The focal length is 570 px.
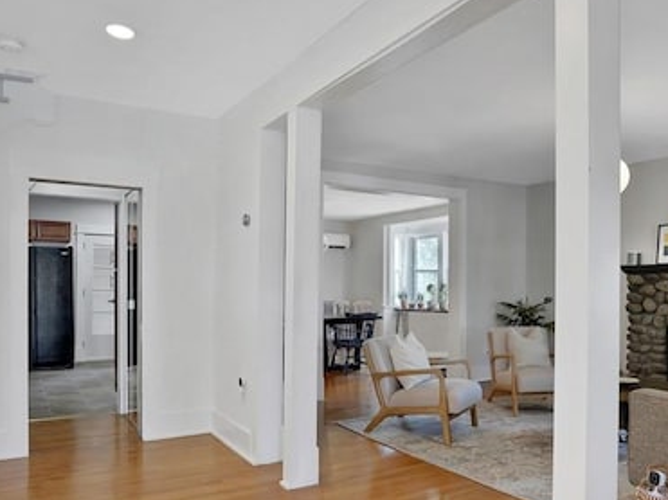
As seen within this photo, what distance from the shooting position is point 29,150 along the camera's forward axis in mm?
4082

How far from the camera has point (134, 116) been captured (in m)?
4.44

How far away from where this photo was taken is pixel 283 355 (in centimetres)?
367

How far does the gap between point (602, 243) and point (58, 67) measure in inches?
133

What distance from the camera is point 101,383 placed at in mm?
6677

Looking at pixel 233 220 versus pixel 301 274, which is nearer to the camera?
pixel 301 274

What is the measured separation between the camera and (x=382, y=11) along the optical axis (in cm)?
261

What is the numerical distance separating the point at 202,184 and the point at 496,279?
3980 millimetres

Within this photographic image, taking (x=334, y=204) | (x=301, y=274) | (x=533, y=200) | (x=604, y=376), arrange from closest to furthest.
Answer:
(x=604, y=376), (x=301, y=274), (x=533, y=200), (x=334, y=204)

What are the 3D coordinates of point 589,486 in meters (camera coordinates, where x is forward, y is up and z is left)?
(1.55, -0.68, -0.73)

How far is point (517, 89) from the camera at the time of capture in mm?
3916

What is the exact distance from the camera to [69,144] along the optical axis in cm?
422

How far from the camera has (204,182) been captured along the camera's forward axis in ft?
15.1

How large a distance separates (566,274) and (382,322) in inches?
321

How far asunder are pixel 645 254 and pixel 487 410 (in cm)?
234

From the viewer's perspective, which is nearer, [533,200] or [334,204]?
[533,200]

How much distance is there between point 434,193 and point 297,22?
4.01 metres

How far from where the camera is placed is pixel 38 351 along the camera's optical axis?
7.87 m

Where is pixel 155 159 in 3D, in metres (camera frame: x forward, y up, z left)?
(4.47, 0.67, 1.33)

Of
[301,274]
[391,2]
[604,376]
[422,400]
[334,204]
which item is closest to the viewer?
[604,376]

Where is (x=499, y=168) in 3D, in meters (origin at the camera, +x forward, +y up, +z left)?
(6.39, 0.90, -1.85)

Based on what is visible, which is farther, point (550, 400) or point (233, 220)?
point (550, 400)

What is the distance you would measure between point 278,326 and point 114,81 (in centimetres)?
191
